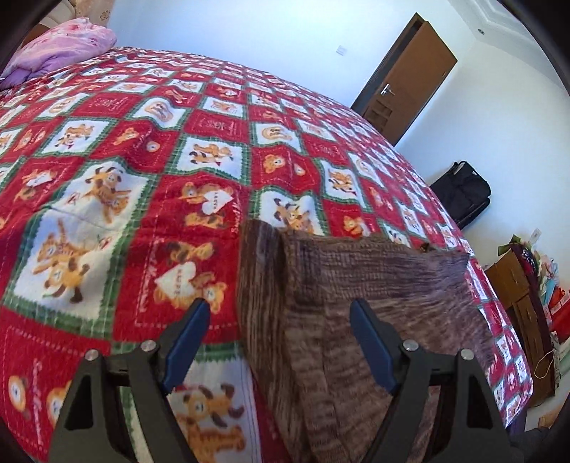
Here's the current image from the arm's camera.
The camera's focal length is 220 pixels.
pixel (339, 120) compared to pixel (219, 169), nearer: Pixel (219, 169)
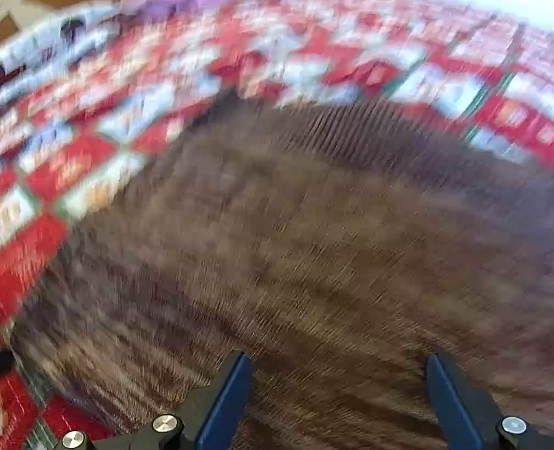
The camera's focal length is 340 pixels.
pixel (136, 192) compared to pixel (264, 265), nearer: Pixel (264, 265)
